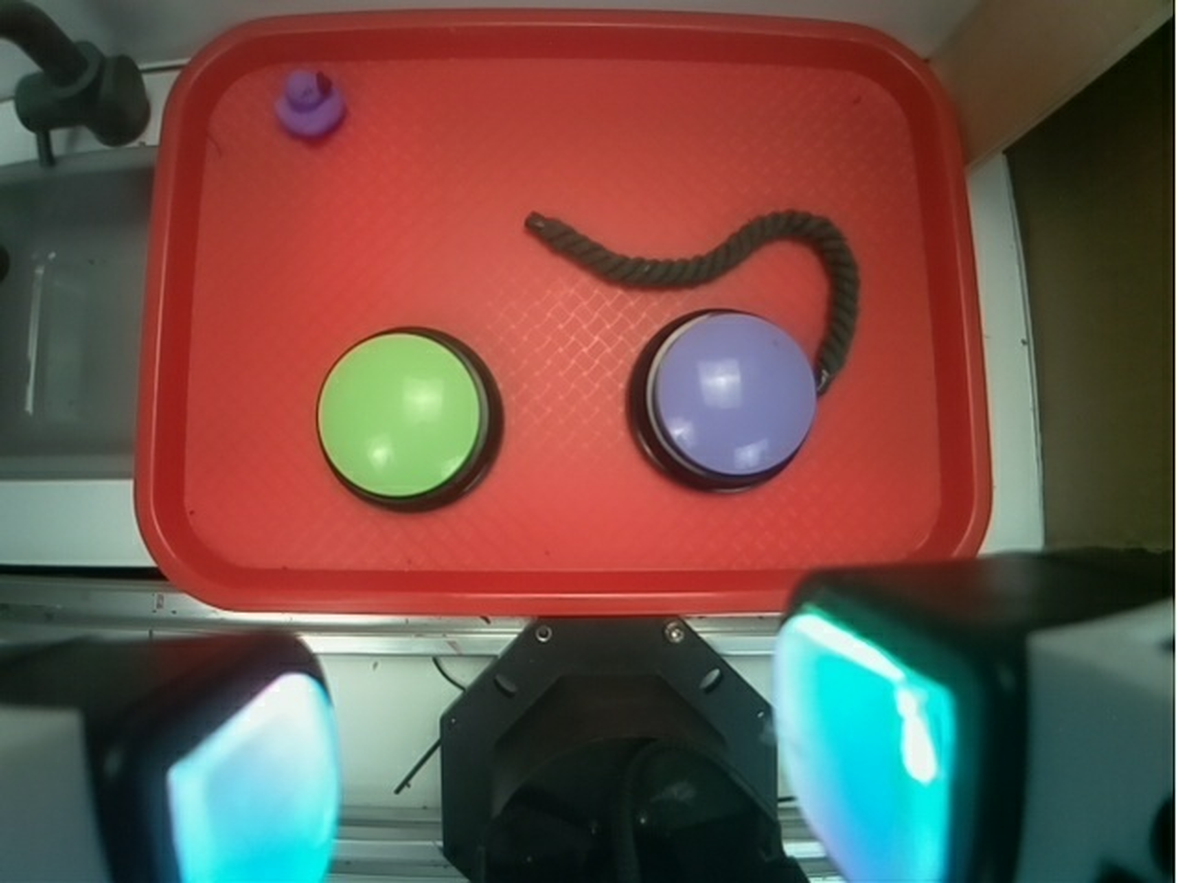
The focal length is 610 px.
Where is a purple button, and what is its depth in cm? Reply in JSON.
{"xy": [731, 396], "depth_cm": 25.7}
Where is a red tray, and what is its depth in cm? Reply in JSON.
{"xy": [554, 550], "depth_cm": 28.7}
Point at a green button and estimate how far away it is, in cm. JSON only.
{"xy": [403, 416], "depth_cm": 25.6}
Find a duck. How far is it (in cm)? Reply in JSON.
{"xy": [308, 105], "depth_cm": 28.3}
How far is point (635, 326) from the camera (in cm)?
29.6
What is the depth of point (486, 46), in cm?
30.2
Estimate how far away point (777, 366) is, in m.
0.258
